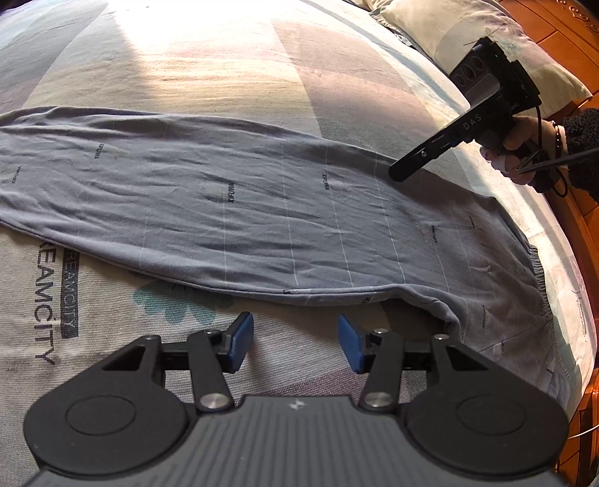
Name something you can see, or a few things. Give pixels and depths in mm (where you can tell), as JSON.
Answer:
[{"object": "bed", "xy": [224, 56], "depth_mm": 283}, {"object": "pillow", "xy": [467, 38]}]

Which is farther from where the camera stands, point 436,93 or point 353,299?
point 436,93

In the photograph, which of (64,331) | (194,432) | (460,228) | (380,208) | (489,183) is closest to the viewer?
(194,432)

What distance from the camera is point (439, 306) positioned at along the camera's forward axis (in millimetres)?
193

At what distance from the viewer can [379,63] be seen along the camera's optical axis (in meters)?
0.430

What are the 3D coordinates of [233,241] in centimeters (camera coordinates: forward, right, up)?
(18.4, -4.2, 0.8)

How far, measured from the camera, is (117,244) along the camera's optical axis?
0.507 feet

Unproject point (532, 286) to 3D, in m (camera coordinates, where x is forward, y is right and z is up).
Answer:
(0.282, 0.327, -0.047)

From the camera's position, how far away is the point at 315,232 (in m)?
0.209

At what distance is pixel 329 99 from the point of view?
0.298 metres

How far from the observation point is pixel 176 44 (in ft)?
0.885

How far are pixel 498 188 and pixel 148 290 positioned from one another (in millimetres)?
513

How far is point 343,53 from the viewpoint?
1.288 feet

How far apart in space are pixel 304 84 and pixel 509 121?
0.240 metres

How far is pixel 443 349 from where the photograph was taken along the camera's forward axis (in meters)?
0.083

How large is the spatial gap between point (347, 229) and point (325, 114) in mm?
148

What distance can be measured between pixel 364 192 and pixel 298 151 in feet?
0.231

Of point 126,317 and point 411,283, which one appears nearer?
point 126,317
